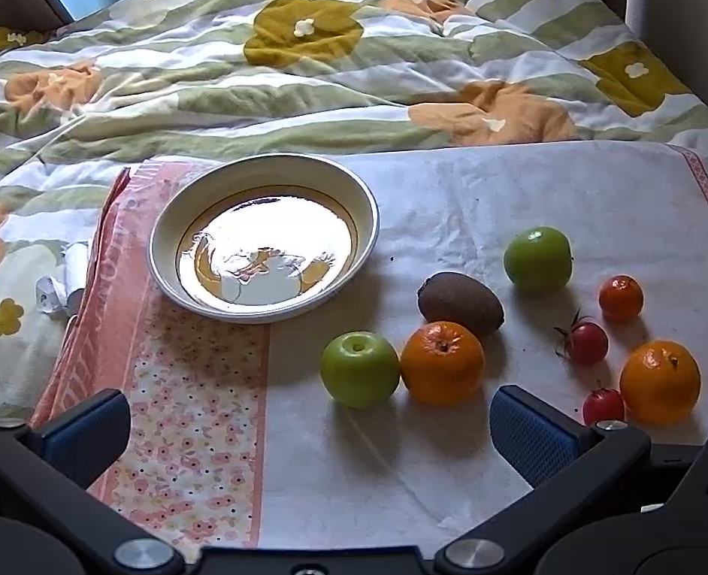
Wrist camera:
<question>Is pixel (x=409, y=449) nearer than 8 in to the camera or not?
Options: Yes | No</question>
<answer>No</answer>
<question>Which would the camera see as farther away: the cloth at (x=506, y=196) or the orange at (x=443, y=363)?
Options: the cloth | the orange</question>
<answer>the cloth</answer>
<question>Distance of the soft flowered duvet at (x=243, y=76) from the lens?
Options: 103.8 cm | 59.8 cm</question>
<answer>103.8 cm</answer>
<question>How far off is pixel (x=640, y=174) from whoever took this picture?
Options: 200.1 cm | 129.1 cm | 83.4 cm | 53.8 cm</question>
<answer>53.8 cm</answer>
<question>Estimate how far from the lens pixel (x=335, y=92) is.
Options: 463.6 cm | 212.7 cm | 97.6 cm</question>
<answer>97.6 cm</answer>
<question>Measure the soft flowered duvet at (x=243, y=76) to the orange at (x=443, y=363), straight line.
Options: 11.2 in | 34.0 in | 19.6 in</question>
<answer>34.0 in</answer>
